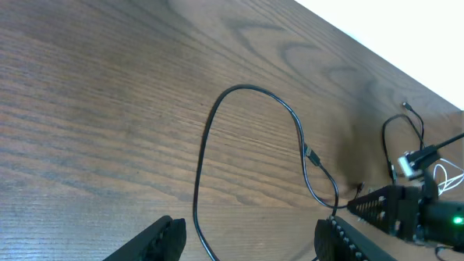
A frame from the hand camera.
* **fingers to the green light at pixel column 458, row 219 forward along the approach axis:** 15.3 centimeters.
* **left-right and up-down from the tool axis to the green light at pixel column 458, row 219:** 24.3 centimeters right, then 14.0 centimeters down.
